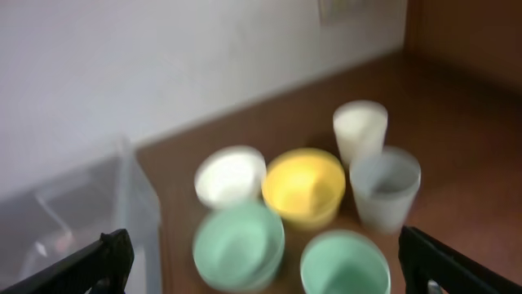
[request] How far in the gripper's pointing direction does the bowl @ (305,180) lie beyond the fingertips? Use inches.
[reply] 11.7 in.
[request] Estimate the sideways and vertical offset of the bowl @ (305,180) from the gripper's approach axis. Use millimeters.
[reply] 74 mm to the right, then 159 mm down.
